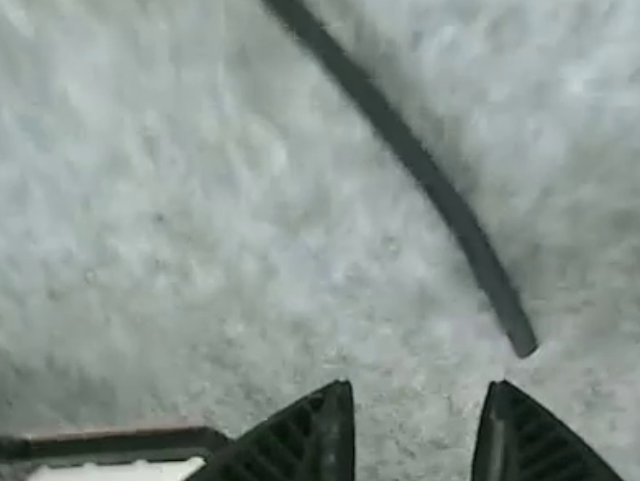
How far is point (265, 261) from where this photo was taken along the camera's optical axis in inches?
5.78

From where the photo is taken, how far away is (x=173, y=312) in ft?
0.52

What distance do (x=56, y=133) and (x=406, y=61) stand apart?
0.212 feet

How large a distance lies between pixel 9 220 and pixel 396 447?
0.10 metres

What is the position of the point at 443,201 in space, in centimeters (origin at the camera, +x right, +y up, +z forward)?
(2.1, 0.7, 12.7)

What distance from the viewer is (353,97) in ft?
0.40

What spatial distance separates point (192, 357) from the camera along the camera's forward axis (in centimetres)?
16.6

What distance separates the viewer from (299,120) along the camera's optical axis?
0.13m

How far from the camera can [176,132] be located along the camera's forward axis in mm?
135

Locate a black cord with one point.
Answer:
(368, 99)

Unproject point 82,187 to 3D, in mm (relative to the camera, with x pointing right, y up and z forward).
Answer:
(-44, 10, 146)

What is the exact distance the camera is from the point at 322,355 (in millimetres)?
158

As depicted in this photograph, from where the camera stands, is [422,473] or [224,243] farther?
[422,473]

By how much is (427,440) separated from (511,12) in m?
0.10

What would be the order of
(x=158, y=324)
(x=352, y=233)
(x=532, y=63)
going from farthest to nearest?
(x=158, y=324), (x=352, y=233), (x=532, y=63)

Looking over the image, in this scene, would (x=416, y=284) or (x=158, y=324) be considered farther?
(x=158, y=324)

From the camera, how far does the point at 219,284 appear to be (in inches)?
6.01

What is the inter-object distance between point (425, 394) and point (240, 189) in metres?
0.06
